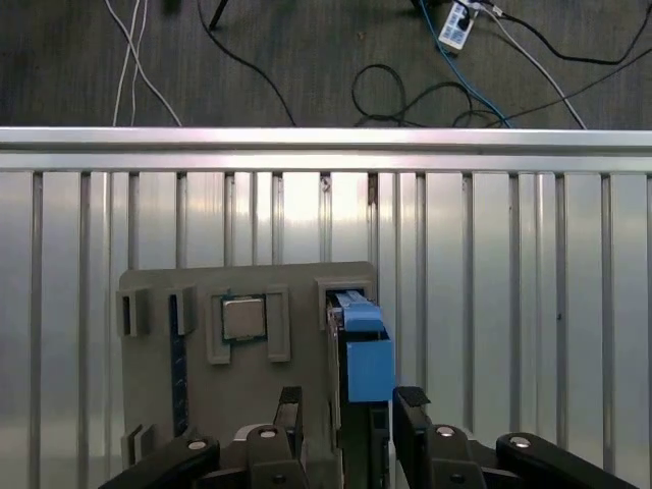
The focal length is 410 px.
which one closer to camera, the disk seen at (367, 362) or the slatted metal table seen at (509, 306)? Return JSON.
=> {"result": "disk"}
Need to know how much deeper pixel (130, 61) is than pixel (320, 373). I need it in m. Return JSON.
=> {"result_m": 0.864}
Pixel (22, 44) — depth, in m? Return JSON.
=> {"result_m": 1.187}
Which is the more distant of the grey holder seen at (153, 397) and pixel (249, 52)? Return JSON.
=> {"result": "pixel (249, 52)"}
